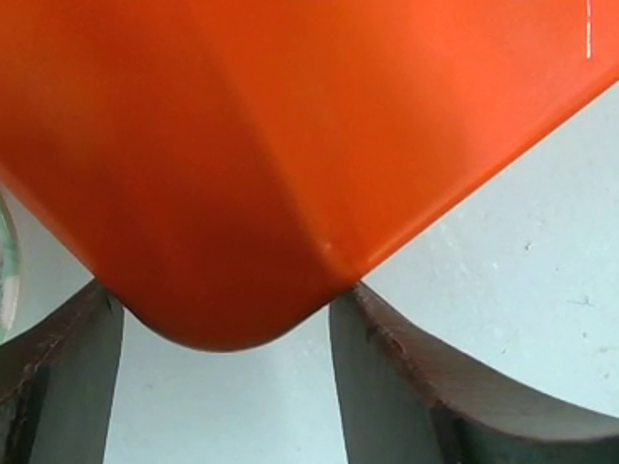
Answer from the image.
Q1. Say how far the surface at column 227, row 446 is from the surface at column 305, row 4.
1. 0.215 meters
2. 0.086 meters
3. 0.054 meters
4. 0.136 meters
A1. 4. 0.136 meters

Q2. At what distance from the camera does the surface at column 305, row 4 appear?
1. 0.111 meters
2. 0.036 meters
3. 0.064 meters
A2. 1. 0.111 meters

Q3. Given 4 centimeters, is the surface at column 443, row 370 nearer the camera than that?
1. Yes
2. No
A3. 2. No

